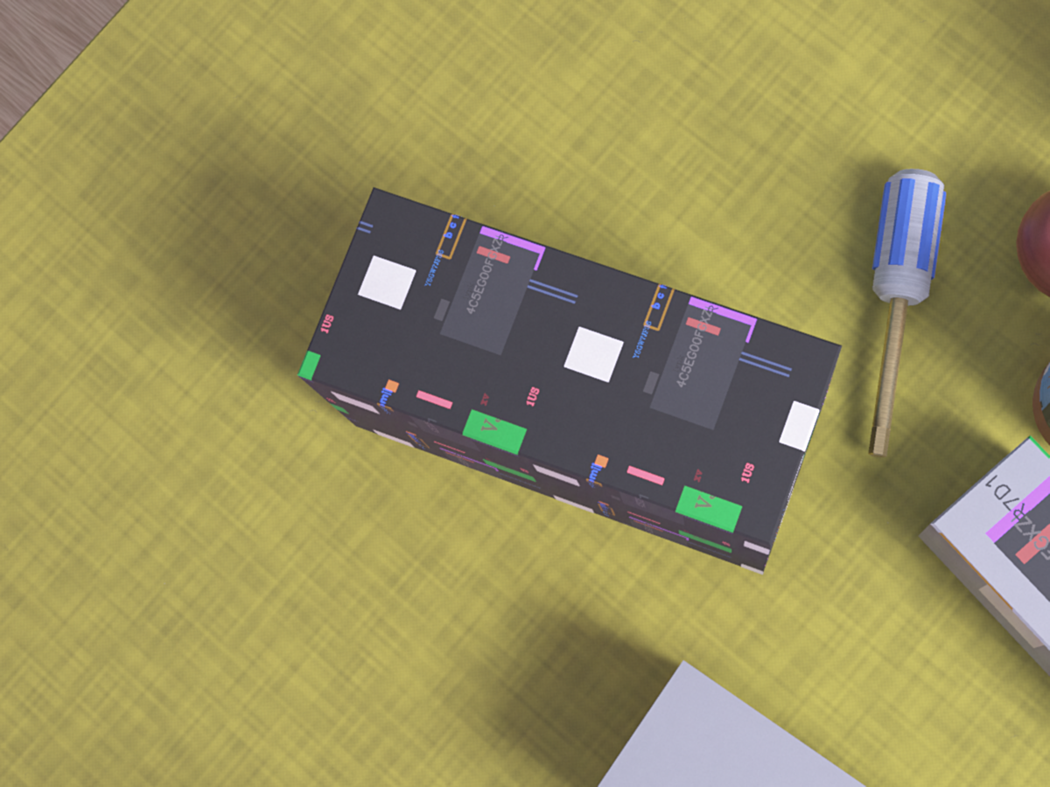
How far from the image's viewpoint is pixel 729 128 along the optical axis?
2.141ft

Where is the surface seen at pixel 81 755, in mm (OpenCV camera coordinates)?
(-162, 132, 632)

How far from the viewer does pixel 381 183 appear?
663mm

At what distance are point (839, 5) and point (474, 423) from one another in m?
0.237

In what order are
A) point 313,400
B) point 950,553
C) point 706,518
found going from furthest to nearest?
point 313,400 > point 950,553 > point 706,518

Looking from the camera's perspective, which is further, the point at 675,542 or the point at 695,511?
the point at 675,542

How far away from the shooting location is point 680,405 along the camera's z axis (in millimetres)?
538

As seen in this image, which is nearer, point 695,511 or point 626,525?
point 695,511

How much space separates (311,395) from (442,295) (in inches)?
4.53

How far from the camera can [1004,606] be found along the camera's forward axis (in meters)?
0.577

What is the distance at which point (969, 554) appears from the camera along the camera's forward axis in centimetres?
57.5

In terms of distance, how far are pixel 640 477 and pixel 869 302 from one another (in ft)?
0.482

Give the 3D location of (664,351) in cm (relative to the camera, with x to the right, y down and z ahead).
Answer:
(4.4, -1.3, 54.2)

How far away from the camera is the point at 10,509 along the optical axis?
2.144 feet

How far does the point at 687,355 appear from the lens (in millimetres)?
541

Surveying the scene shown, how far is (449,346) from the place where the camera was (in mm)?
550

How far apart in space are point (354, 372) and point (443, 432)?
3.4cm
